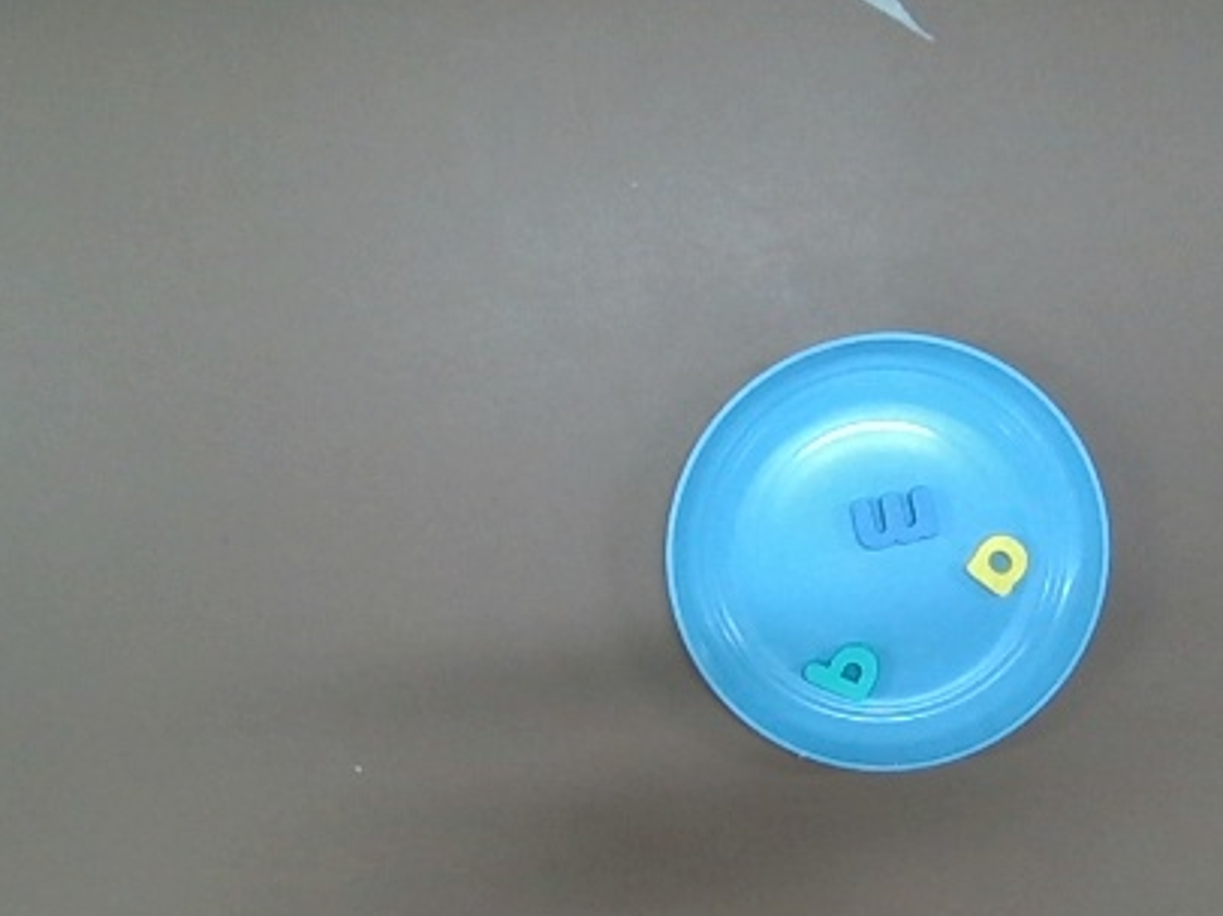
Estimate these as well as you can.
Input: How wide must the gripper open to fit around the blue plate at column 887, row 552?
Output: I'd say 0.20 m.
